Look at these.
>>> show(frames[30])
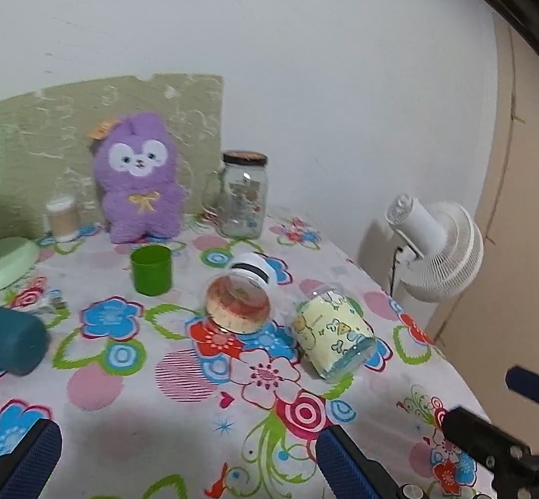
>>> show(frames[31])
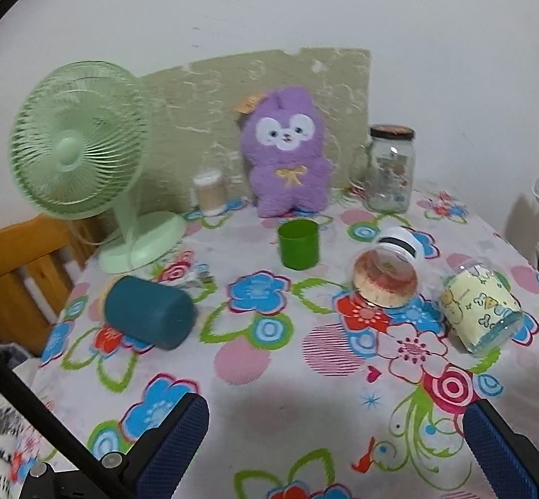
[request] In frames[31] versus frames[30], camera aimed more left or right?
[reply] left
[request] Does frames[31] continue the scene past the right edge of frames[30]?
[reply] no
